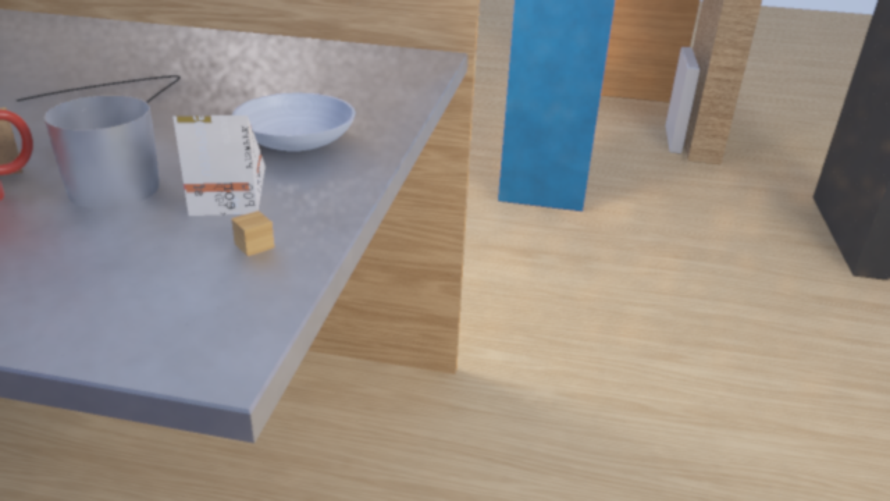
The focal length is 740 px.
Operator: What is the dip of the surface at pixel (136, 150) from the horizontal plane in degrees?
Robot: 88 deg
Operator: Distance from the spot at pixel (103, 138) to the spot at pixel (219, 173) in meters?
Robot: 0.104 m
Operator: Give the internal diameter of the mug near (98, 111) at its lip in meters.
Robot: 0.089 m
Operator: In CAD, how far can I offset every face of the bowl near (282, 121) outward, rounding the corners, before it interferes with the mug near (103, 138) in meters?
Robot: 0.096 m
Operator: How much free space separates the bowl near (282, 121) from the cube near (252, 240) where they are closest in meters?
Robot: 0.153 m
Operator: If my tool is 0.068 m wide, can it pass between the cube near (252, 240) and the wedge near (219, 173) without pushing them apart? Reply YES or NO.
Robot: NO
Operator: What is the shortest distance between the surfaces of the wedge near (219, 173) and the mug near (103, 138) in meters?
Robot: 0.035 m
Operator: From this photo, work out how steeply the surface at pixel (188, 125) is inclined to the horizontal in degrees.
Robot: 90 deg
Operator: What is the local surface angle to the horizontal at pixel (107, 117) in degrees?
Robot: 89 deg
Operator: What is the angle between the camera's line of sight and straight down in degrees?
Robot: 59 deg
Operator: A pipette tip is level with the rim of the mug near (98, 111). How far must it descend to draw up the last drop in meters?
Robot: 0.078 m
